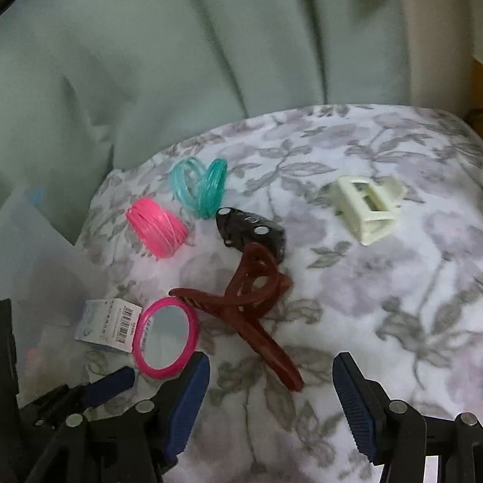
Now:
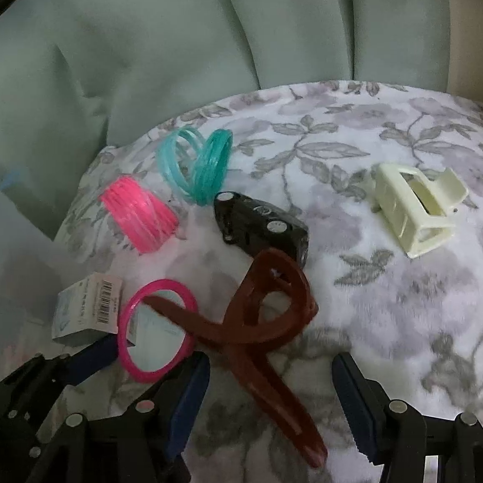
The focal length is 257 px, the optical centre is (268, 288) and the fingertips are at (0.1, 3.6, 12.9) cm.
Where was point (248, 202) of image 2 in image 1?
[241, 214]
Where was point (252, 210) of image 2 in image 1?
[244, 220]
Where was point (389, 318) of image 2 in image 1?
[349, 289]
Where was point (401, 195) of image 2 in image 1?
[351, 199]
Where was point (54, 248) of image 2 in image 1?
[79, 258]
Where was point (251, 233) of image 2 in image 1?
[244, 237]
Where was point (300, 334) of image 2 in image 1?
[282, 303]
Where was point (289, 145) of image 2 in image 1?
[272, 167]
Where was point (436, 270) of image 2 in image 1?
[385, 252]
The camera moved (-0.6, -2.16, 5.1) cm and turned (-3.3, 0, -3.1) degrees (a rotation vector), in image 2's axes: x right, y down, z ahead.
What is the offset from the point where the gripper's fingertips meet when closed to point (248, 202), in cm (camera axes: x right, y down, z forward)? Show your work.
Same point in image 1: (241, 214)
Lens distortion: small
Without the rotation = (241, 214) rotated by (3.3, 0, 3.1) degrees = (245, 196)
Parallax in y = 196 − 202 = -6 px, too small to triangulate
Depth ≈ 14.0 cm
Right of the camera ≈ -1.1 cm
Down from the camera ≈ -4.9 cm
From the fingertips = (right, down, depth) − fingertips = (-1.1, -4.9, 14.0) − (0.1, 3.6, 12.9) = (-1.2, -8.5, 1.1) cm
Would closing now pinch that exact spot? no
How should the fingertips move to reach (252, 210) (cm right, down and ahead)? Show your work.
Same point in image 1: (244, 220)
Lens distortion: small
Without the rotation = (244, 220) rotated by (3.3, 0, 3.1) degrees = (248, 203)
Parallax in y = 203 − 210 = -7 px, too small to triangulate
Depth ≈ 13.5 cm
Right of the camera = (x − centre x) × depth / focal length = (252 − 268) × 13.5 / 257 = -0.8 cm
Down from the camera = (y − centre y) × depth / focal length = (210 − 288) × 13.5 / 257 = -4.1 cm
From the fingertips = (right, down, depth) − fingertips = (-0.8, -4.1, 13.5) − (0.1, 3.6, 12.9) = (-0.9, -7.7, 0.6) cm
Would closing now pinch that exact spot? no
